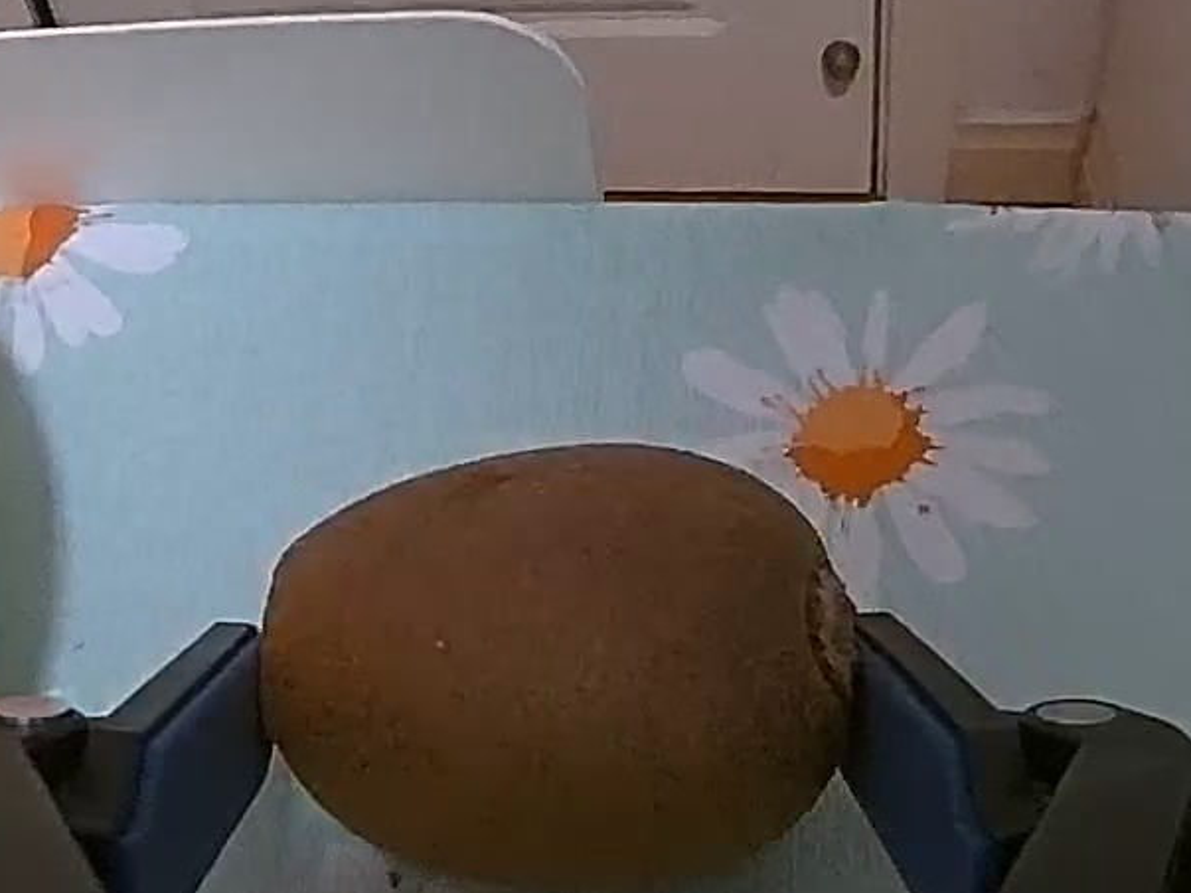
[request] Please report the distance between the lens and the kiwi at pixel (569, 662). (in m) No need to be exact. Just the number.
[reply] 0.13
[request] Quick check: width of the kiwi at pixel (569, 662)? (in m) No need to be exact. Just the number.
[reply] 0.06
